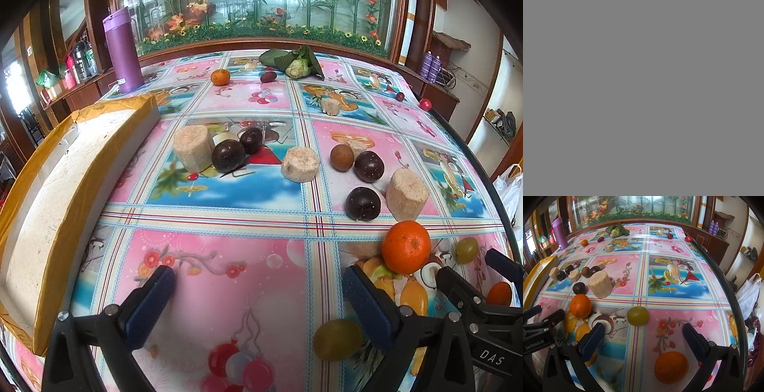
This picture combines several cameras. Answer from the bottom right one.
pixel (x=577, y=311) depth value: 9.8 centimetres
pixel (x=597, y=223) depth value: 87.5 centimetres
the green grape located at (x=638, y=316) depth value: 10.2 centimetres
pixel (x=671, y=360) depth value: 8.4 centimetres
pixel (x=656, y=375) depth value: 7.4 centimetres
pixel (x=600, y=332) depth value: 9.4 centimetres
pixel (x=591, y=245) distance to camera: 28.2 centimetres
